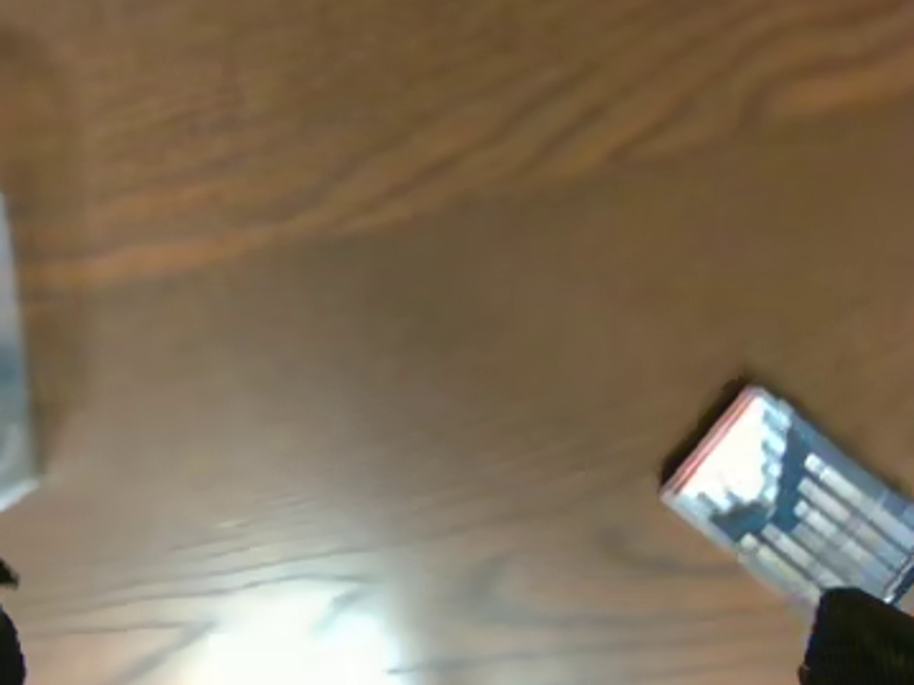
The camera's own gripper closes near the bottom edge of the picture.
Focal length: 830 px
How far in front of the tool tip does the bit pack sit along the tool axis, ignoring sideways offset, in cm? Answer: Approx. 27.8 cm.
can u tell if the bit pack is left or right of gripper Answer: Right.
